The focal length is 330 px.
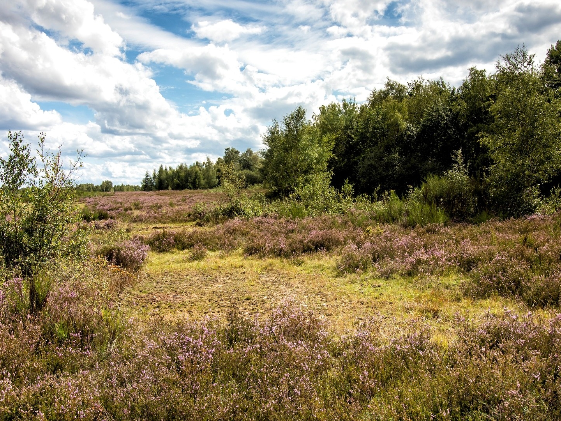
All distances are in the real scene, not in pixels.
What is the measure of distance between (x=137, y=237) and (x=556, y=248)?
1269cm

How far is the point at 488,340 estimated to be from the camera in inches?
159

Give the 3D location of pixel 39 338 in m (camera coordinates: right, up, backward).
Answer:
(-3.05, -1.62, -4.12)

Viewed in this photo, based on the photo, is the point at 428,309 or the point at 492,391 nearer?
the point at 492,391

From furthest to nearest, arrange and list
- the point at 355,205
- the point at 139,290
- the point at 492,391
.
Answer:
the point at 355,205, the point at 139,290, the point at 492,391

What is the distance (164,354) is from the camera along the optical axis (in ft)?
12.6

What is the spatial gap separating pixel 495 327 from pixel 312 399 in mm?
2717

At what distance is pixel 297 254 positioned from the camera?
1034 centimetres

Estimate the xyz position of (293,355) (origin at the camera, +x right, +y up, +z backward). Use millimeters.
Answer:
(152, -1699, -3830)

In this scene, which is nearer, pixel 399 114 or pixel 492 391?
pixel 492 391

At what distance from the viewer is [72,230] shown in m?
6.90

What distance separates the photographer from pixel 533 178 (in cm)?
1295

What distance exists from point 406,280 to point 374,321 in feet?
8.29

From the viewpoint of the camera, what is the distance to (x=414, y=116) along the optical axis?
3882 cm

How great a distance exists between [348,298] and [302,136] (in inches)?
1098

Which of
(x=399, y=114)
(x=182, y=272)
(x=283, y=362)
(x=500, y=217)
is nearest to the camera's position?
(x=283, y=362)

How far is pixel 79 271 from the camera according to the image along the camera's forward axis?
659 cm

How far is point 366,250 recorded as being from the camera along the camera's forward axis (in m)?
9.24

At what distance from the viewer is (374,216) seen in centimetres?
1337

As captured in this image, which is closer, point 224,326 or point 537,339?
point 537,339

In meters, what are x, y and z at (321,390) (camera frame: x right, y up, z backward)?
(0.42, -1.84, -3.34)

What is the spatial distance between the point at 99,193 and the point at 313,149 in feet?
112

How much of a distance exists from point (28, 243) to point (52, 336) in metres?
2.57
